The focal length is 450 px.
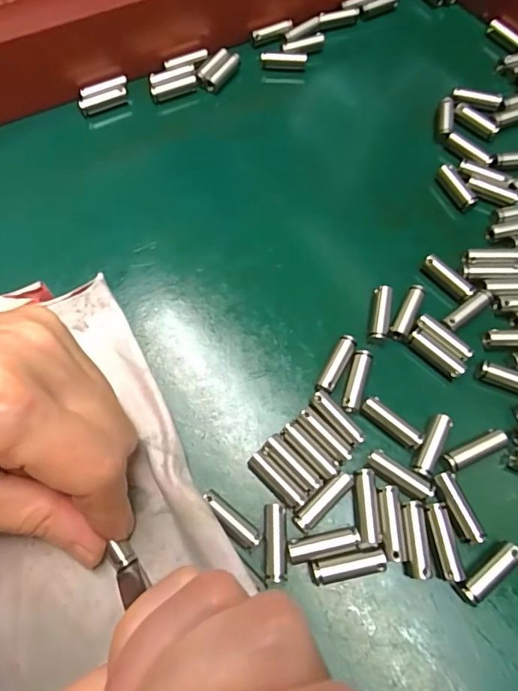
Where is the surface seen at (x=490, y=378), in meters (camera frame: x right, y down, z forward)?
(0.092, 0.013, 0.178)

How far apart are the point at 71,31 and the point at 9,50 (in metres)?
0.03

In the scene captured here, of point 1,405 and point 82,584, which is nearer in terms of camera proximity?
point 1,405

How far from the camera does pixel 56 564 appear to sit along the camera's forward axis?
15.1 cm

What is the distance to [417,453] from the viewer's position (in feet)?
0.54

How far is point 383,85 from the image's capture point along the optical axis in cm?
37.5

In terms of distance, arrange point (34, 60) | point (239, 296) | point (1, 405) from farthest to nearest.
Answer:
point (239, 296) > point (34, 60) > point (1, 405)

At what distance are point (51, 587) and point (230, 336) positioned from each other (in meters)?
0.41

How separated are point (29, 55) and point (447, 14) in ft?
0.80

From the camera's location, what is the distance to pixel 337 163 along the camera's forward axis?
0.45 meters

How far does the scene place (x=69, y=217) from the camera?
300mm

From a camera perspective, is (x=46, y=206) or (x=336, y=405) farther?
(x=46, y=206)

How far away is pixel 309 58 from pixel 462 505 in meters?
0.24

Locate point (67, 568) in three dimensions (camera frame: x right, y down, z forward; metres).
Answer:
(-0.064, 0.075, 0.151)

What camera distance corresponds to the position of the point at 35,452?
0.375ft

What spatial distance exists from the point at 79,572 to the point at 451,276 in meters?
0.18

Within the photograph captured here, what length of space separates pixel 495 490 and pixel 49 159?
0.38 metres

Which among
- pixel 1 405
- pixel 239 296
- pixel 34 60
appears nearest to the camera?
pixel 1 405

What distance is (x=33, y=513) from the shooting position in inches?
5.39

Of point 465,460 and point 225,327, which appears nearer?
point 465,460

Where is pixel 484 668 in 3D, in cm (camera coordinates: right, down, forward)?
(13.8, 19.8, 27.6)

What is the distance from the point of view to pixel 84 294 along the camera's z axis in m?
0.19

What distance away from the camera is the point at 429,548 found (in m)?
0.15
